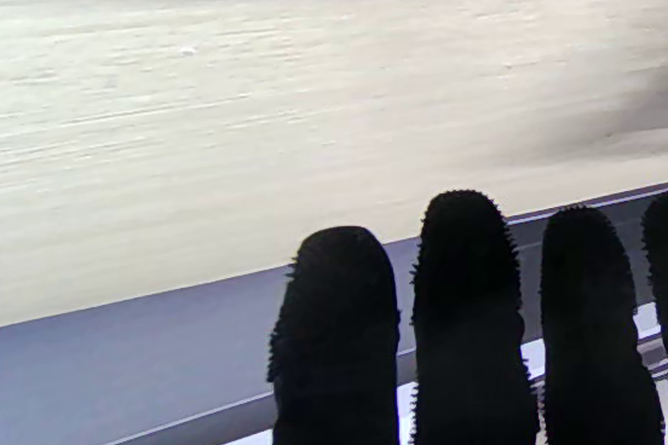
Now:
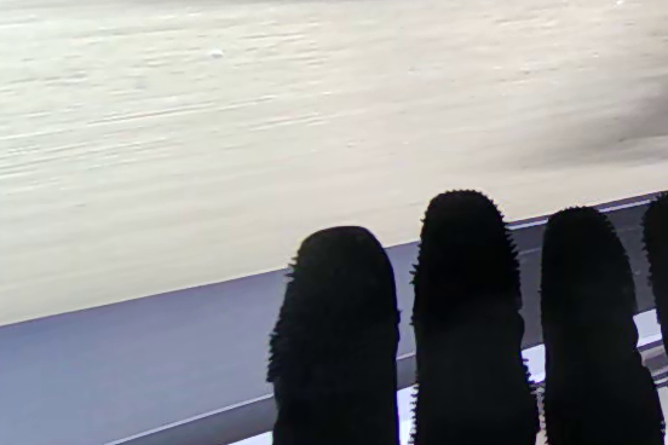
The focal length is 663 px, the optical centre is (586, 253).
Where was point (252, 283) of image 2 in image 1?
[245, 282]
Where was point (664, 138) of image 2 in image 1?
[651, 132]
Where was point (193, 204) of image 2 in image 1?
[173, 205]
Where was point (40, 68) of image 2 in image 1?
[6, 67]
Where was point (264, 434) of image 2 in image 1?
[263, 433]
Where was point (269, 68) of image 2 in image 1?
[243, 65]
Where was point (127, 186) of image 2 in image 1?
[104, 187]
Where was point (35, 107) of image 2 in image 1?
[3, 107]
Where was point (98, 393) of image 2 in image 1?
[85, 397]
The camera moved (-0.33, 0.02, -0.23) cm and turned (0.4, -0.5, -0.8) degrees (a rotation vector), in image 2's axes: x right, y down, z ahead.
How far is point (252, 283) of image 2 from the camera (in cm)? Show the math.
In image 1: (245, 282)
Lens distortion: small
Corrected for the turn = (245, 282) rotated by (-0.4, 0.5, 0.8) degrees = (252, 282)
Parallax in y = 282 - 283 = -1 px, too small to triangulate
Depth by eye ~ 53.4 cm
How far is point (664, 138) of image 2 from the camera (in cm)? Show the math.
In image 1: (651, 132)
Lens distortion: small
Corrected for the turn = (651, 132) rotated by (-0.4, 0.5, 0.8) degrees = (658, 138)
Parallax in x = 658 - 664 = -6 px, too small to triangulate
Depth by eye ~ 41.0 cm
